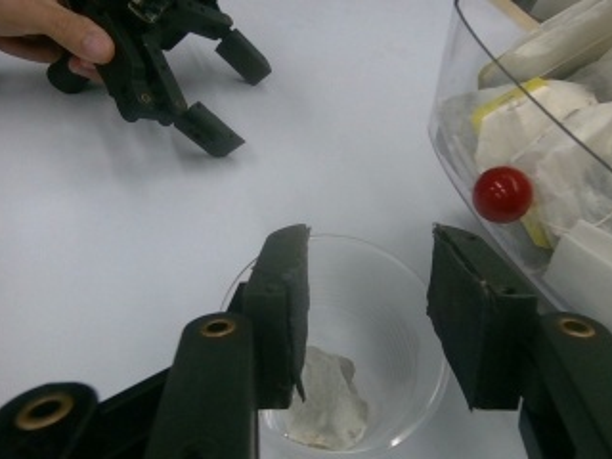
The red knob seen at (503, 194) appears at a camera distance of 11.9cm.
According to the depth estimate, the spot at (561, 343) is 6.2cm from the camera.
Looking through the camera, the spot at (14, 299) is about 22.5cm away.
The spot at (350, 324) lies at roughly 22.6cm from the camera.
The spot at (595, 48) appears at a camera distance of 15.8cm.
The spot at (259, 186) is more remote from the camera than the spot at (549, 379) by 22.0cm.
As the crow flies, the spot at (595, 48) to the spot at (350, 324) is 16.8cm.
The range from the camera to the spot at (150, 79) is 25.1cm.
